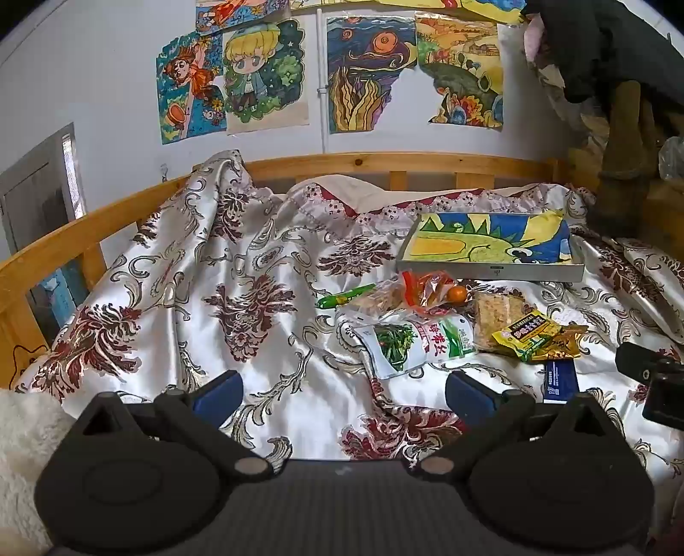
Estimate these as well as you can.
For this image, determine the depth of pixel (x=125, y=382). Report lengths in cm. About 23.2 cm
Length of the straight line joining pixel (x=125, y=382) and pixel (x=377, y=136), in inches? About 33.9 in
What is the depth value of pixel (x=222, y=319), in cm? About 39.9 cm
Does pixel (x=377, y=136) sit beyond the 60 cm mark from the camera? Yes
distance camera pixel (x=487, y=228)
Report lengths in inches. About 26.8 in
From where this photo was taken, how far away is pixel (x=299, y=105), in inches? About 31.2 in
